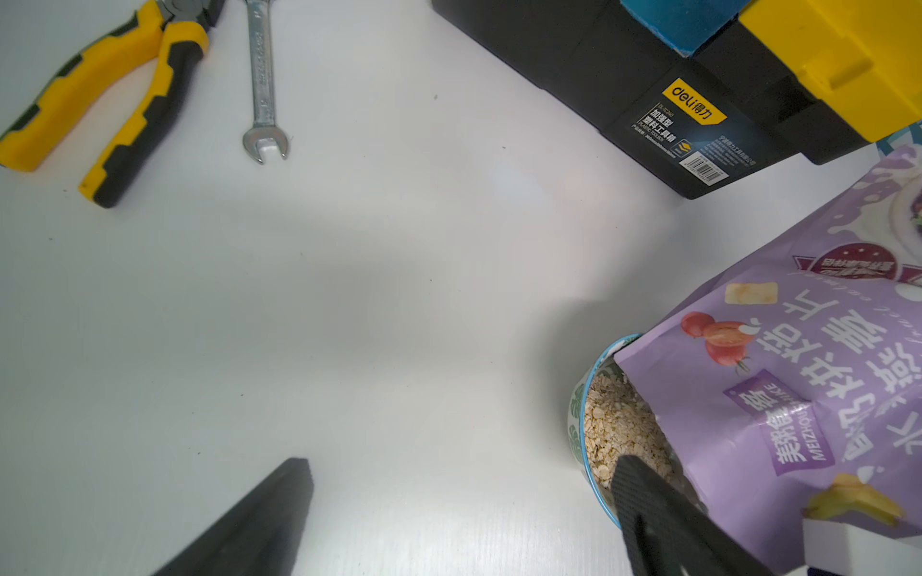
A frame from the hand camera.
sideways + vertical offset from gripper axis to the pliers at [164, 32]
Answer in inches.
It's 7.2 inches left and 5.1 inches up.
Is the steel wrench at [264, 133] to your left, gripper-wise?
Yes.
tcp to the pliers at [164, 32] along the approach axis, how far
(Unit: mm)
181 millimeters more.
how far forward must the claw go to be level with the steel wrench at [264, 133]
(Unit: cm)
17.5 centimeters ahead.
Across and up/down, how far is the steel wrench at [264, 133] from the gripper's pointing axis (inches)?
Go 5.2 inches left and 3.0 inches up.
